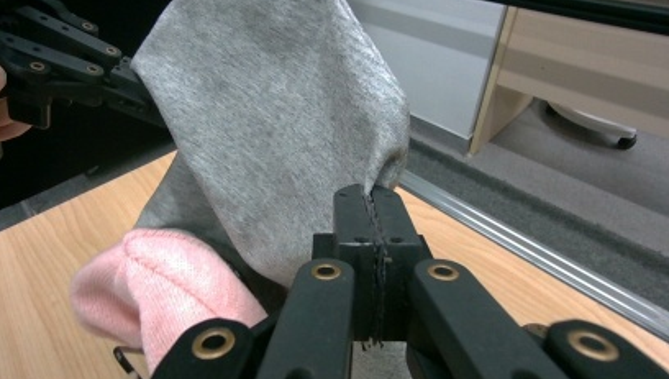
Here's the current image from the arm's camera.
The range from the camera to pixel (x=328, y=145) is 14.9 centimeters.
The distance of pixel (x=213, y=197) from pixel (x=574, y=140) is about 175.2 centimeters.
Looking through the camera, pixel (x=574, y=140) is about 152.6 centimeters away.
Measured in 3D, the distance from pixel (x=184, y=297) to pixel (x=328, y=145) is 9.8 centimeters.
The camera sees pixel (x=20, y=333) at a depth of 35.4 centimeters.
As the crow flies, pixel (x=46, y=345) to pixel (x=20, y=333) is 3.6 centimeters.
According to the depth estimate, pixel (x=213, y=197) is 17.4 centimeters from the camera.
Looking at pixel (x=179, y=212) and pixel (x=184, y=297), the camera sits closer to pixel (x=184, y=297).
